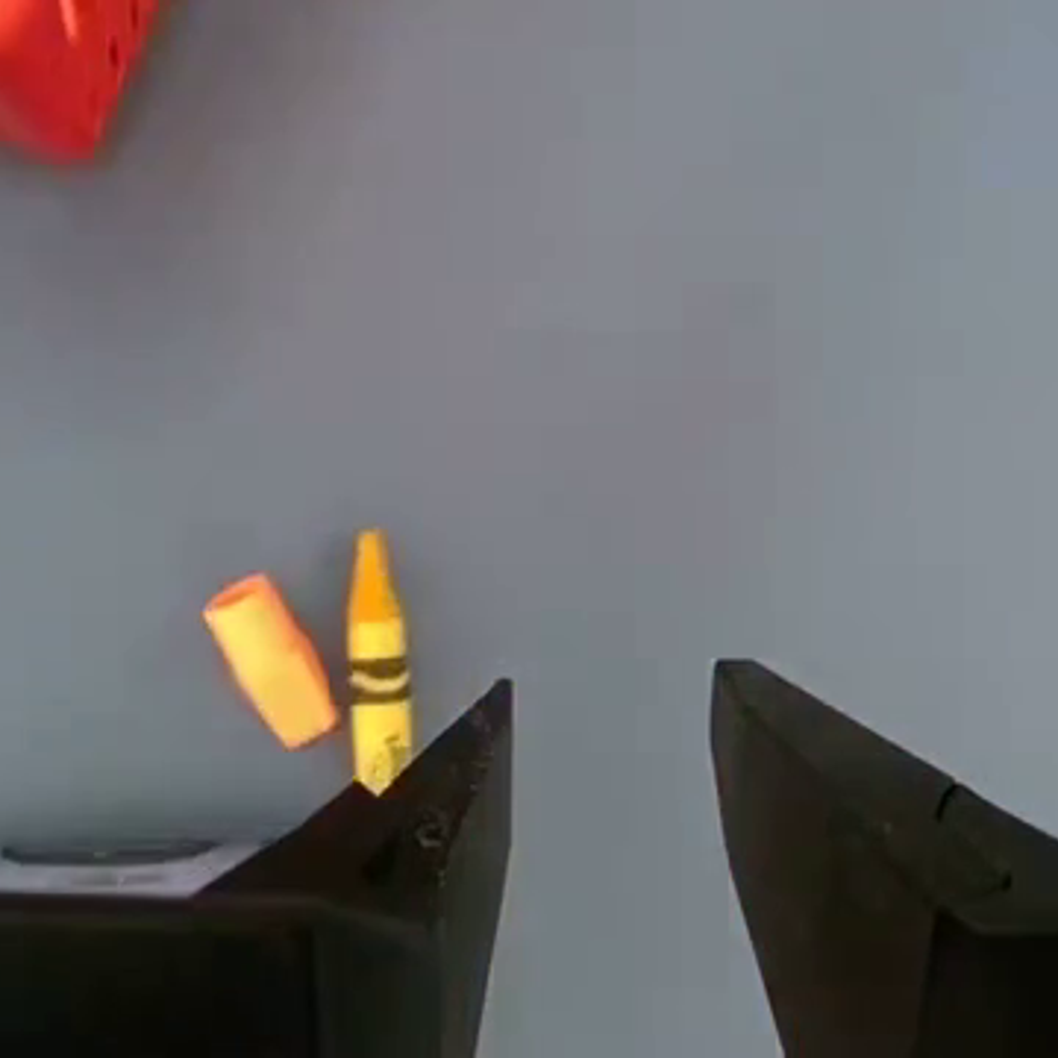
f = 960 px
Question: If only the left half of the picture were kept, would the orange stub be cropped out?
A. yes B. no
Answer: B

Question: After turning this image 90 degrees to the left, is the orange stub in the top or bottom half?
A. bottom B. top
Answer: A

